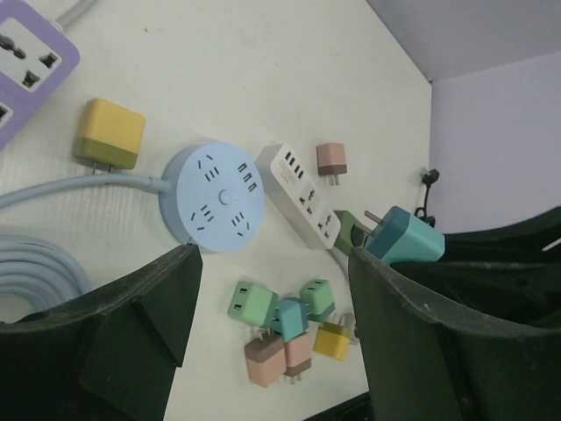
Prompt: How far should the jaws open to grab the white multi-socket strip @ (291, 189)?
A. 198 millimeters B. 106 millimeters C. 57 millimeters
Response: C.

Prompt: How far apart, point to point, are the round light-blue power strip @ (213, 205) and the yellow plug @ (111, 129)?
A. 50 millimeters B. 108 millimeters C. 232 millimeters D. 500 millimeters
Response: B.

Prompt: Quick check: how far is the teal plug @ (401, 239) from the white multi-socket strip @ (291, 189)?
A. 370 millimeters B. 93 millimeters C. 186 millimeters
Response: C.

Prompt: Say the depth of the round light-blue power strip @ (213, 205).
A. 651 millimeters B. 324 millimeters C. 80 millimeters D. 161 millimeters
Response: B.

